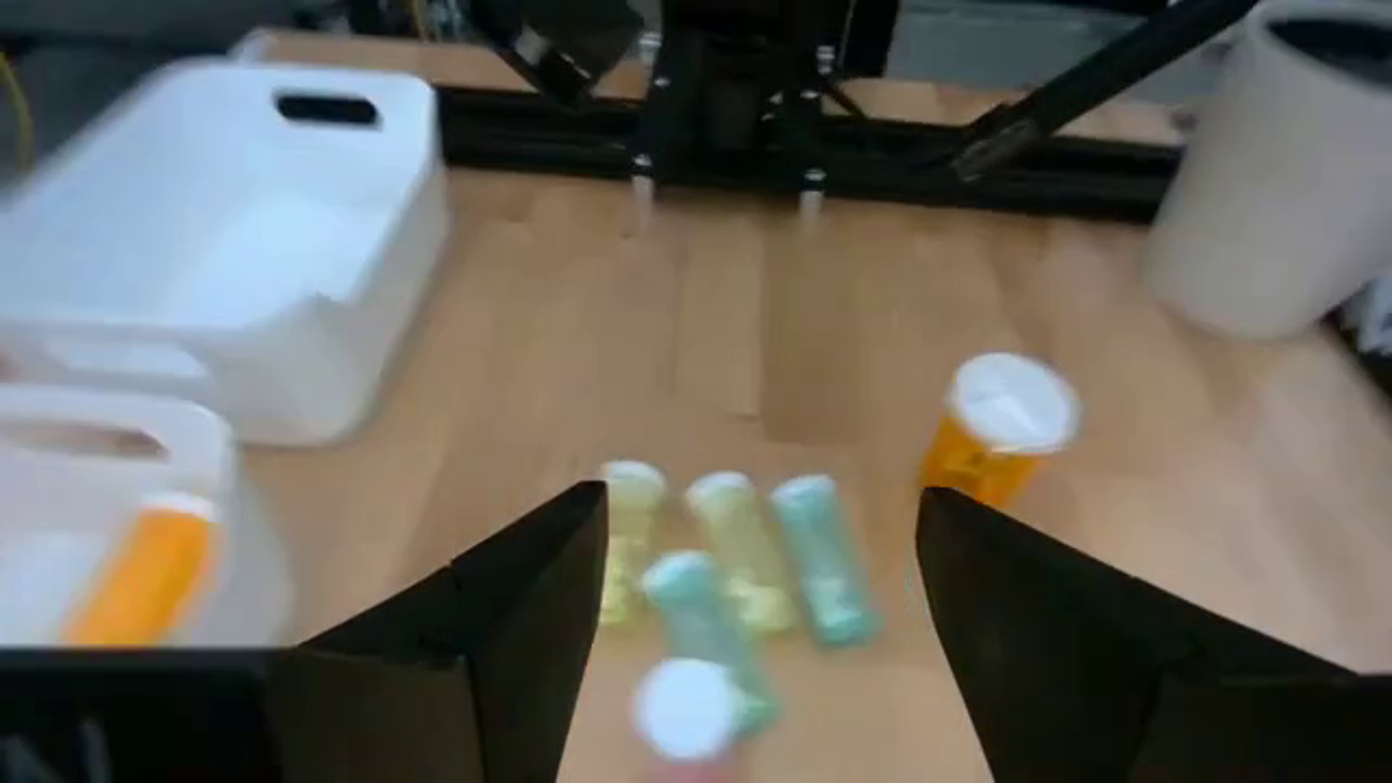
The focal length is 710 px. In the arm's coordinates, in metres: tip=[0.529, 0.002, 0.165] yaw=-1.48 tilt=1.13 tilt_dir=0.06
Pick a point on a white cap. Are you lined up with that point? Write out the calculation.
White cap: pixel (694, 701)
Where the gripper would land if it went straight down: (713, 751)
Offset right in the image ≈ -0.005 m
Offset up in the image ≈ 0.011 m
Image right, in the arm's axes = (cos(yaw), sin(yaw)) = (cos(-1.48), sin(-1.48)) = (0.091, -0.996)
Image up, in the arm's axes = (-sin(yaw), cos(yaw)) = (0.996, 0.091)
Move = offset right × image right + offset up × image up = -0.005 × (0.091, -0.996) + 0.011 × (0.996, 0.091) = (0.011, 0.006) m
Goal = tip + move = (0.529, 0.002) + (0.011, 0.006) = (0.540, 0.008) m
Length of the move = √(0.011² + 0.006²) = 0.013 m
Lined up (within 0.02 m)? 0.013 < 0.02, so yes
